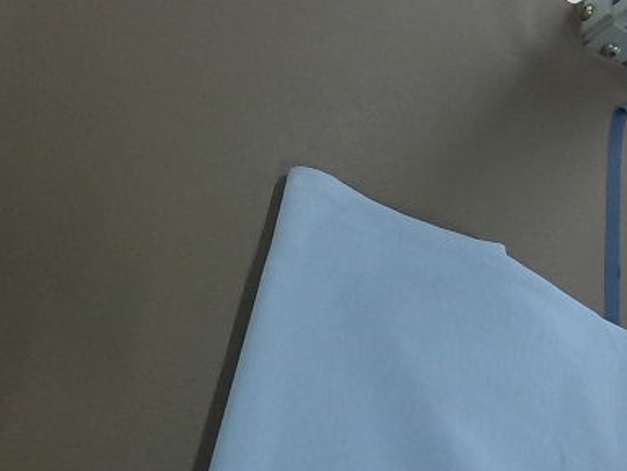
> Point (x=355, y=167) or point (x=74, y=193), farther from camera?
point (x=355, y=167)
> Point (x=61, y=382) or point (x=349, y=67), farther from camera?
point (x=349, y=67)
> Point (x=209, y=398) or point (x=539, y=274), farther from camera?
point (x=539, y=274)
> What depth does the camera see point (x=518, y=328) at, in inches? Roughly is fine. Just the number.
14
